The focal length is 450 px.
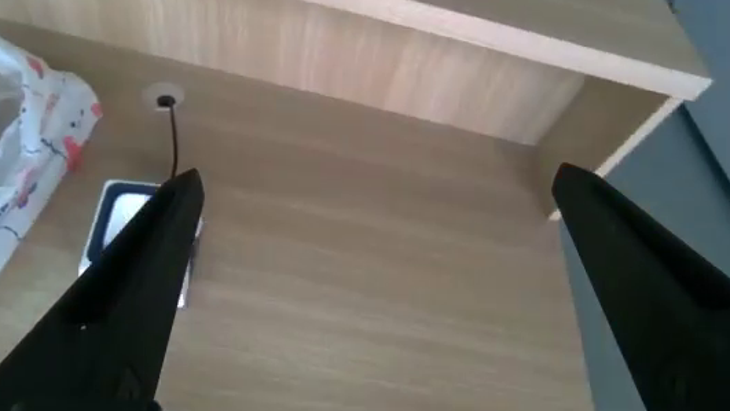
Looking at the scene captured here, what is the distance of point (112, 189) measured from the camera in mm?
469

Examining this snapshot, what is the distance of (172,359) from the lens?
0.40 m

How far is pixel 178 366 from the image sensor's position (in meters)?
0.40

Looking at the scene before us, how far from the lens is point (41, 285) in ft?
1.34

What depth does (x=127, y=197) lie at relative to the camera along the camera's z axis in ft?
1.54
